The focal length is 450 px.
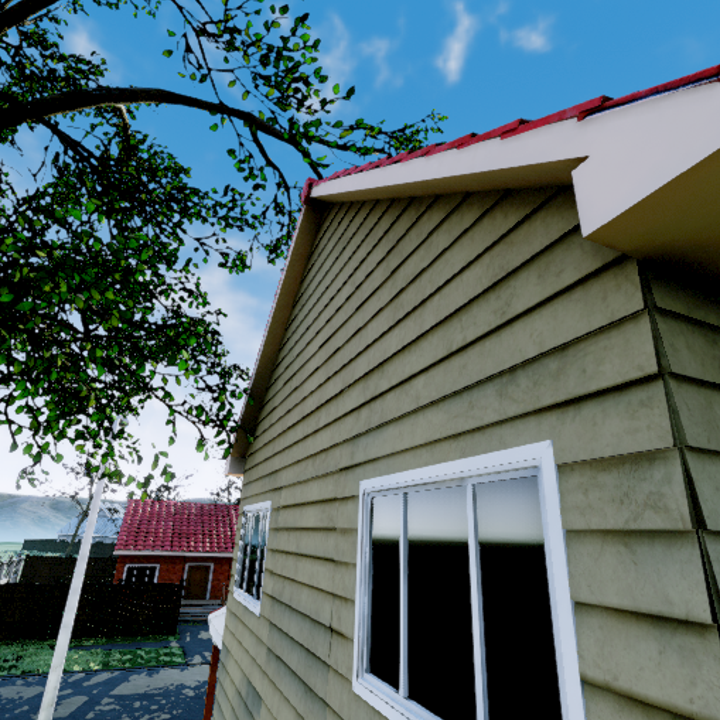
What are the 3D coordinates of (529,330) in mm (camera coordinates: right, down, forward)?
(814, -142, 2168)

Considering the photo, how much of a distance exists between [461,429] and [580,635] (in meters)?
1.09

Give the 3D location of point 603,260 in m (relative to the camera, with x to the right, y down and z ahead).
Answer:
(0.99, -0.40, 1.83)

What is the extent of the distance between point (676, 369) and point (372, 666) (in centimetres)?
272

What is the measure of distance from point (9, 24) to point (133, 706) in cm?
1819

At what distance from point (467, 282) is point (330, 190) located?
2.99 metres

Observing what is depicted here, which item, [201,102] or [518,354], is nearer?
[518,354]

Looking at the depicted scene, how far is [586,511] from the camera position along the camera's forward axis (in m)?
1.71

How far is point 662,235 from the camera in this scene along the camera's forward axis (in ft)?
5.15

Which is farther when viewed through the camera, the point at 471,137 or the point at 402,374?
the point at 402,374

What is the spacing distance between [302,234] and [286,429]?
2.78 metres

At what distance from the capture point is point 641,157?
144 cm

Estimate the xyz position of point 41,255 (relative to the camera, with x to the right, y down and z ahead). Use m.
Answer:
(-3.67, -1.21, 5.22)

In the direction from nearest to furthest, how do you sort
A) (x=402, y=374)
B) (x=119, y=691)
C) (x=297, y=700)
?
1. (x=402, y=374)
2. (x=297, y=700)
3. (x=119, y=691)

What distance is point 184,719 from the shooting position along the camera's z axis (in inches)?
537

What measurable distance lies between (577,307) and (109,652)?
25.4 metres

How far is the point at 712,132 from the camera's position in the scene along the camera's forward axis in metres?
1.24

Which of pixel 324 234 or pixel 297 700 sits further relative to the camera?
pixel 324 234

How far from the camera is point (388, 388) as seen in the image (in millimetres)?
3458

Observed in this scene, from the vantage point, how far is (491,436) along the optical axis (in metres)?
2.29

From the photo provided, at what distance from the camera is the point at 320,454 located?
4689mm

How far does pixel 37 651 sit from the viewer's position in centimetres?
1964

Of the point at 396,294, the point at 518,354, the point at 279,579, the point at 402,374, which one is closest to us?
the point at 518,354
